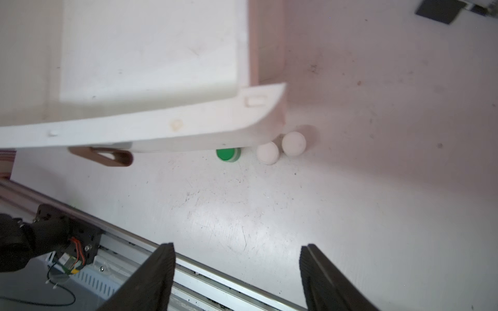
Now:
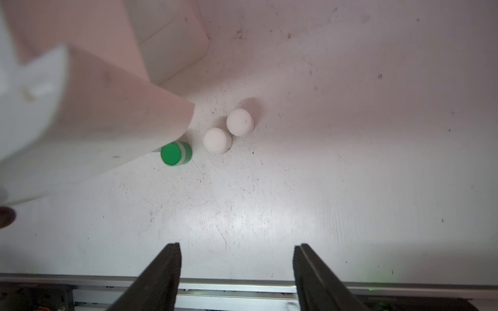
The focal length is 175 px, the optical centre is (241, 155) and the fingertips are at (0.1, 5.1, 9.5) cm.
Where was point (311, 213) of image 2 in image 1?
[335, 248]
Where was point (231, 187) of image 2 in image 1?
[265, 197]
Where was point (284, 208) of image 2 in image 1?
[309, 234]
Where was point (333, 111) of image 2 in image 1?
[382, 162]
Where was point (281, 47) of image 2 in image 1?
[349, 90]
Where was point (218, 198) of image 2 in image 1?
[251, 203]
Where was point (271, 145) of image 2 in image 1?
[314, 173]
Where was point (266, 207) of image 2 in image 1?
[293, 227]
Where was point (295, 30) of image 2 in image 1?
[366, 80]
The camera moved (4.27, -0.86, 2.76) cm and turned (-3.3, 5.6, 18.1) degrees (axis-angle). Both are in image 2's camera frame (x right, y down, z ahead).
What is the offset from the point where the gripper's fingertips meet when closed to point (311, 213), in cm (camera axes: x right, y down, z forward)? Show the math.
Same point in image 1: (335, 248)
Lens distortion: small, but non-square pixels can throw off triangulation
Depth by eye: about 24.4 cm
Right of the camera: about 9.8 cm
Down from the camera: about 7.6 cm
Offset = (right, down, depth) - fingertips = (9.8, 7.6, 24.4) - (0.1, 5.1, 9.5) = (9.7, 2.5, 14.9) cm
Is that point where the fingertips would close? no
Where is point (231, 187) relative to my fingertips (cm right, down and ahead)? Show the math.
Same point in image 1: (265, 197)
Lens distortion: small
Without the rotation = (265, 197) rotated by (3.3, -5.6, -18.1) degrees = (258, 180)
Parallax in x = 258 - 231 = 27 px
Pixels from centre = 258 - 241 = 17 px
Depth = (focal length * move right - pixels from centre * move ahead) / parallax = (175 * 4.27 - 17 * 2.76) / 27 = (747.25 - 46.92) / 27 = 700.33 / 27 = 25.9 cm
Right of the camera: about -1.6 cm
Down from the camera: about 4.4 cm
Offset = (right, down, depth) - fingertips = (-1.6, 4.4, 25.9) - (0.1, 5.1, 9.5) = (-1.7, -0.7, 16.4) cm
Is that point where the fingertips would close? no
